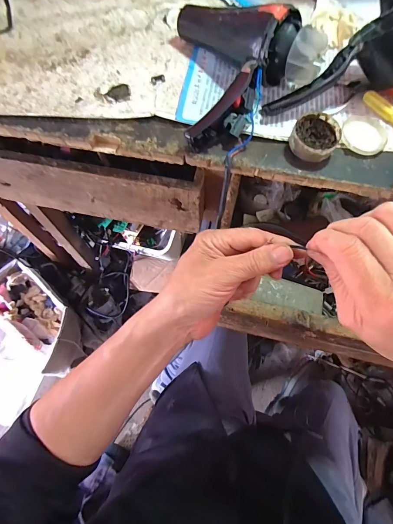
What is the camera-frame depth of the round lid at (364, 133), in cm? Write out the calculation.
Opposite edges: (341, 136), (387, 136)
True size across the view ≈ 5.8 cm
Apparent size = 387 − 341 = 46 px
Focal length ≈ 300 px
Distance = focal length × true size / apparent size = 300 × 5.8 / 46 = 37.8 cm
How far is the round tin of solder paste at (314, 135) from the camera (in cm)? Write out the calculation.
Opposite edges: (288, 138), (341, 138)
True size across the view ≈ 6.3 cm
Apparent size = 341 − 288 = 53 px
Distance = focal length × true size / apparent size = 300 × 6.3 / 53 = 35.7 cm
